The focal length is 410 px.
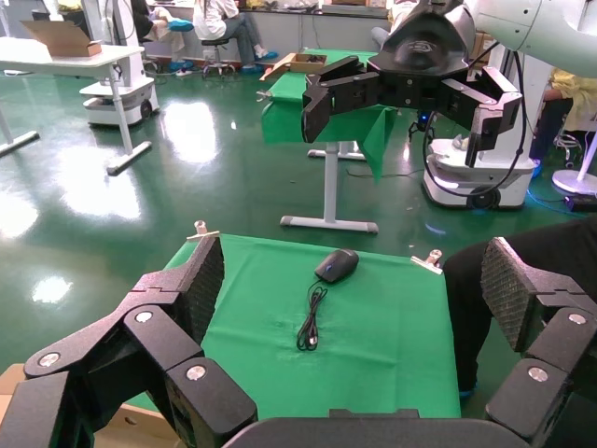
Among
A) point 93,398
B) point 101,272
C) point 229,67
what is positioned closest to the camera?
point 93,398

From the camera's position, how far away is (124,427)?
1.921 ft

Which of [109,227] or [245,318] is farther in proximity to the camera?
[109,227]

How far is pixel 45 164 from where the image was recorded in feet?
9.941

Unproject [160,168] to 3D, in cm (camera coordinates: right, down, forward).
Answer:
(-98.2, -39.9, 300.1)

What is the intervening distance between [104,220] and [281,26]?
3717mm

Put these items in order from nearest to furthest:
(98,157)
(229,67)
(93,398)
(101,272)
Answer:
(93,398)
(101,272)
(98,157)
(229,67)

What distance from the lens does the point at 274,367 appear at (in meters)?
0.712

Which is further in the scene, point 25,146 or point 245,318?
point 25,146

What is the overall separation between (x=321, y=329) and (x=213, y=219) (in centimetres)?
175.5

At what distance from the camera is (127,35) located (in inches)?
146.11

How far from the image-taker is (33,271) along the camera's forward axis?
2.048 metres

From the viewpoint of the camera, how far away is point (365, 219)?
2392 millimetres

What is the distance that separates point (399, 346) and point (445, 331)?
0.338 feet

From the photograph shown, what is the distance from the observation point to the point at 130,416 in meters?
0.579

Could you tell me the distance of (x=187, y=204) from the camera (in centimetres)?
257.2

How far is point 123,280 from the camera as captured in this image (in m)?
1.986

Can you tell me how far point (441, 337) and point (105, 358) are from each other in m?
0.758

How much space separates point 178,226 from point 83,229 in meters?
0.515

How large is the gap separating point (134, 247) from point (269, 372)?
170.9 centimetres

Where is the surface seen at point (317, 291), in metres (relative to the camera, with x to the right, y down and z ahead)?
(0.042, 0.145, 0.870)

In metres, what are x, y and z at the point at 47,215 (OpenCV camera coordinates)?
(-1.458, -0.051, 2.464)

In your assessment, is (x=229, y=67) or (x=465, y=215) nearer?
(x=465, y=215)
